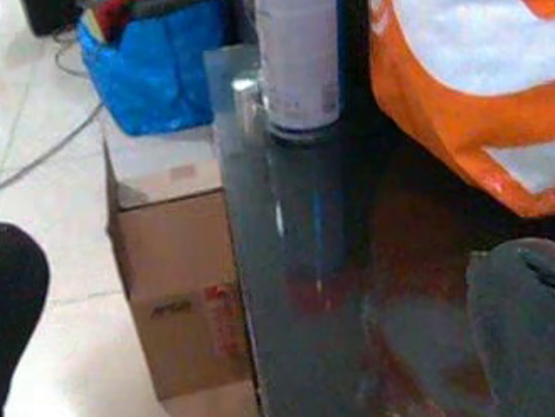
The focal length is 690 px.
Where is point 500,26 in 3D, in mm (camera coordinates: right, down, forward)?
(114, -94, 368)

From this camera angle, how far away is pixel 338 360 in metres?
0.357

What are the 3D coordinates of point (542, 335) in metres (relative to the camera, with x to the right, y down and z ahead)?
(0.030, 0.015, 0.083)

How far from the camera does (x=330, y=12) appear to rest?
1.559 feet

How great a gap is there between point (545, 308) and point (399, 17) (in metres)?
0.346

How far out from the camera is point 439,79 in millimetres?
399

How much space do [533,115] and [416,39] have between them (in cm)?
7.6

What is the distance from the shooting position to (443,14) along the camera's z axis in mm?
379

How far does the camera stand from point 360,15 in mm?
508

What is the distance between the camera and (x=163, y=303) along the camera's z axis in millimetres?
947

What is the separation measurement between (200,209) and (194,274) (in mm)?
96

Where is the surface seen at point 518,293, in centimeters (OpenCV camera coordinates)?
(2.9, 1.1, 8.8)

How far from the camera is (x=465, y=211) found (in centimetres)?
44.0

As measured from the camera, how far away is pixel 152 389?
1063 mm

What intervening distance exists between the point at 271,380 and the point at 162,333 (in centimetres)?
65.7

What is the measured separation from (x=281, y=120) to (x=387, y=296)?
18.8 centimetres

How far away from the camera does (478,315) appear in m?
0.101

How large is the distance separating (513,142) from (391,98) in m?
0.090
